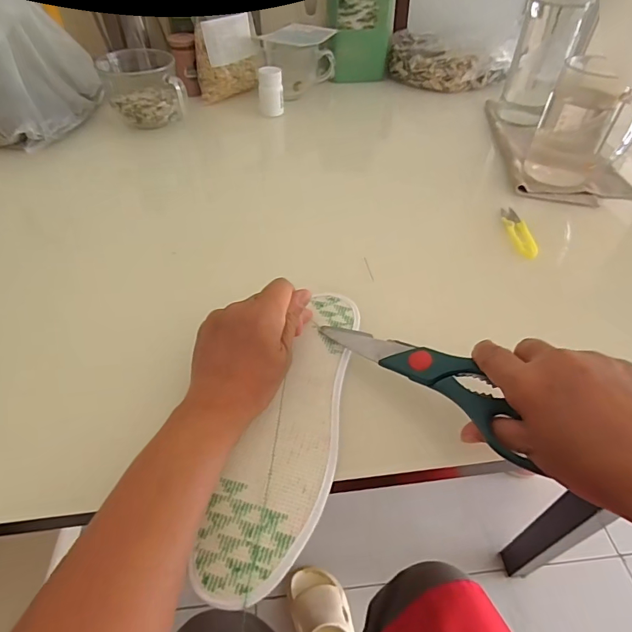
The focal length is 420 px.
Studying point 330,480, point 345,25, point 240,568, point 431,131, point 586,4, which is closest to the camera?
point 240,568

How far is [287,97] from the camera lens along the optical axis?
718 millimetres

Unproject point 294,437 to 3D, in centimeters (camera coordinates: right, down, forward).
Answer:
(-1.5, 8.3, 28.8)

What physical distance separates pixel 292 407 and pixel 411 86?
2.298 ft

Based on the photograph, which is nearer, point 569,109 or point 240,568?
point 240,568

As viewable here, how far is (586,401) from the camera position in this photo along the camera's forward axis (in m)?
0.21

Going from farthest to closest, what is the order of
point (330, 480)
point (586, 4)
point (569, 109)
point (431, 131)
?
point (431, 131) → point (586, 4) → point (569, 109) → point (330, 480)

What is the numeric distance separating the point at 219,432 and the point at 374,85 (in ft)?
2.47

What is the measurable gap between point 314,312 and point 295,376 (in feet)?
0.22

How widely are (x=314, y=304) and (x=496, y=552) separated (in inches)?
33.90

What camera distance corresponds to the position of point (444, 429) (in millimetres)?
343

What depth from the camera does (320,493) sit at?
10.45 inches

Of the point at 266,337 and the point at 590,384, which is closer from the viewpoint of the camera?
the point at 590,384

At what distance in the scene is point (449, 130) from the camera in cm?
78.2

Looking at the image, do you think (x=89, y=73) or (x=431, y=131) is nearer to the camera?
(x=89, y=73)

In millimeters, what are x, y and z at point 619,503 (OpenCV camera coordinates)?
(142, 88, 197)

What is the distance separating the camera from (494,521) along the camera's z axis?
0.95m

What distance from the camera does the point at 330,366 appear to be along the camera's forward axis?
0.33m

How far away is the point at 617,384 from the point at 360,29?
736 millimetres

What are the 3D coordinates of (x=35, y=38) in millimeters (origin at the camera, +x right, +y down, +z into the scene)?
(-382, -377, 573)

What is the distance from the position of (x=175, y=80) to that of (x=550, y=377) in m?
0.59

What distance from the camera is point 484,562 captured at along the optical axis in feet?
3.05

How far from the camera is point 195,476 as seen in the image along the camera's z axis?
0.23m
